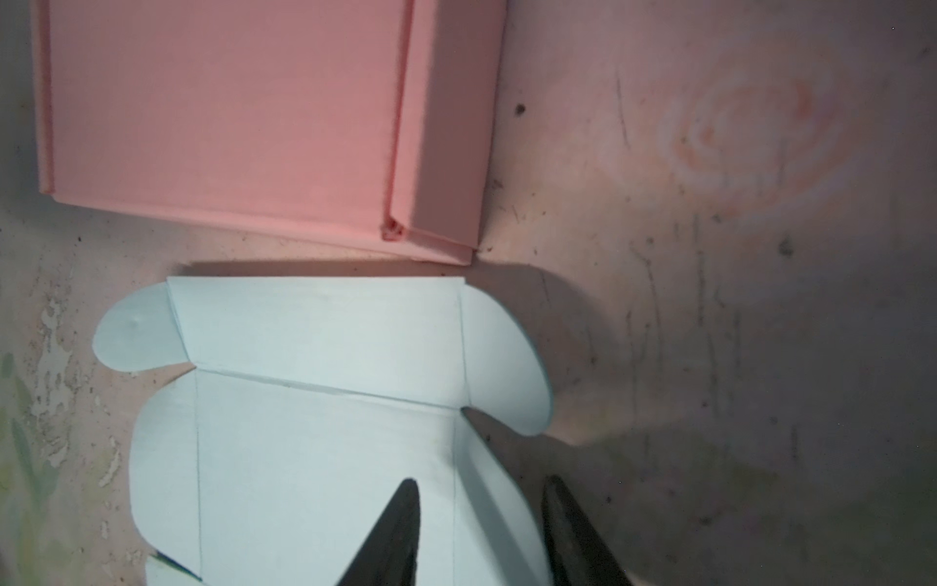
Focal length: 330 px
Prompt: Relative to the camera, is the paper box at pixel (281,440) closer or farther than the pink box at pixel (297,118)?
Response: Farther.

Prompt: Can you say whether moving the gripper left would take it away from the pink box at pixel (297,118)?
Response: Nope.

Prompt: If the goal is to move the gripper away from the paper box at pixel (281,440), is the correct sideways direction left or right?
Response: Right.

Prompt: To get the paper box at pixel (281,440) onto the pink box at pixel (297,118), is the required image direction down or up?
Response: Up.

